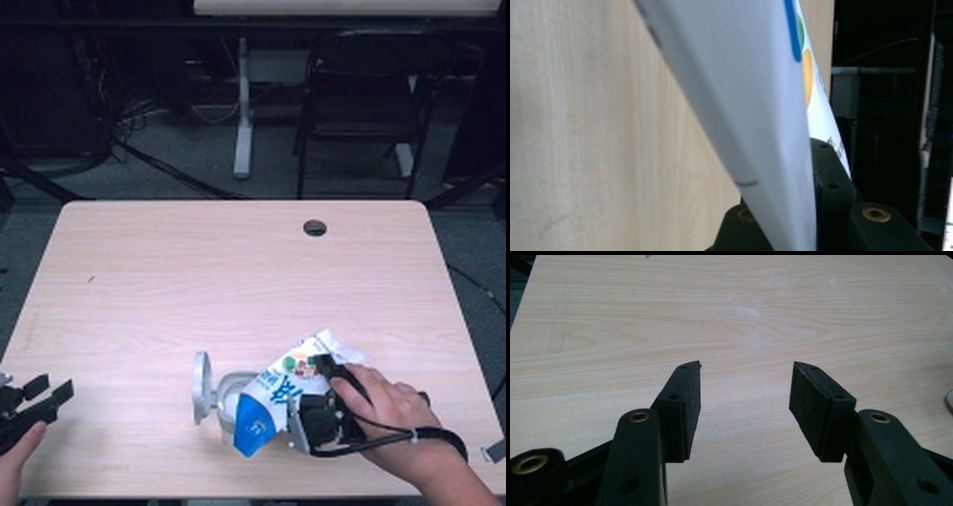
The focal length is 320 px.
**Question:** Please compare the spot at (879, 43) and the spot at (549, 17) and say which is nearer to the camera.
[a] the spot at (879, 43)
[b] the spot at (549, 17)
**Answer:** b

**Question:** How far away from the viewer does the spot at (601, 204) sit?
[a] 11.4 centimetres
[b] 6.3 centimetres
[c] 20.5 centimetres
**Answer:** c

**Question:** How far do you reckon the spot at (879, 43) is from the spot at (601, 204)?
[a] 332.4 centimetres
[b] 160.7 centimetres
**Answer:** b

**Question:** How far into the scene is the spot at (583, 131), counting from the camera?
[a] 4.4 centimetres
[b] 40.6 centimetres
[c] 9.3 centimetres
[d] 19.4 centimetres
**Answer:** d

**Question:** Camera distance of the spot at (711, 210)?
[a] 154.5 centimetres
[b] 51.1 centimetres
[c] 29.4 centimetres
[d] 88.9 centimetres
**Answer:** c

**Question:** Of the two, the spot at (620, 150) and the spot at (569, 51), which is closest to the camera?
[a] the spot at (569, 51)
[b] the spot at (620, 150)
**Answer:** a

**Question:** What's the length of the vector from the spot at (620, 150) to the spot at (711, 210)?
[a] 22.0 centimetres
[b] 11.3 centimetres
[c] 42.7 centimetres
[d] 5.8 centimetres
**Answer:** b

**Question:** Kindly provide the distance between the spot at (569, 51) and the spot at (549, 17).
**Answer:** 1.8 centimetres.

